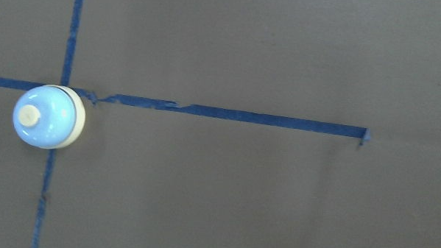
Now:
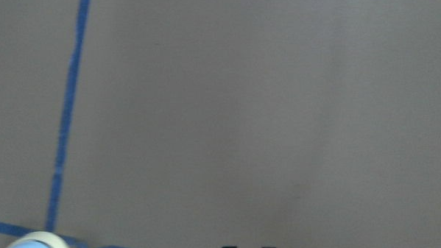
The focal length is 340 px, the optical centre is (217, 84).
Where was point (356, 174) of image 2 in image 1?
[251, 35]
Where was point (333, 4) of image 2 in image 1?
out of view
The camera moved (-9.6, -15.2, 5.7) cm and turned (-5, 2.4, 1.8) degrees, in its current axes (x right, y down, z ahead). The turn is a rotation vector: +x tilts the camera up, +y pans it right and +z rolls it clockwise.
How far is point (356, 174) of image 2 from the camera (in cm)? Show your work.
Same point in image 1: (251, 35)
Lens distortion: small
Without the rotation = (251, 35) rotated by (5, -2.4, -1.8) degrees = (235, 4)
Shift in y = 4 − 174 = -170 px
Pixels from centre = 4 − 84 = -80 px
Depth = (focal length × move down − pixels from centre × move ahead) / shift = (340 × (-15.2) − (-80) × 5.7) / (-170) = (-5168 − (-456)) / (-170) = -4712 / (-170) = 27.7 cm
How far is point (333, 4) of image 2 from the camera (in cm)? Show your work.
Same point in image 1: out of view, so can't triangulate
Depth ≈ 28.5 cm
